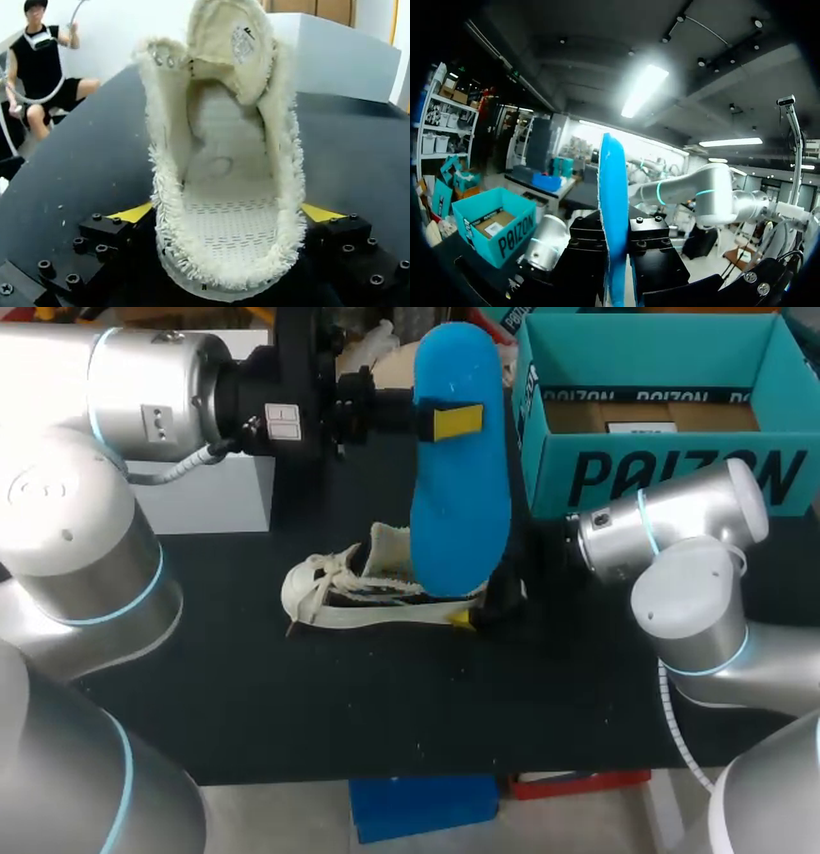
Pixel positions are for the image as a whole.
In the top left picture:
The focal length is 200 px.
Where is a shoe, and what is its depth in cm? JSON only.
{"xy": [226, 150], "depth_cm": 13.8}
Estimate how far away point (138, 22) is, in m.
1.228
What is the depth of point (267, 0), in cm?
112.8
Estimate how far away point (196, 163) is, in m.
0.132
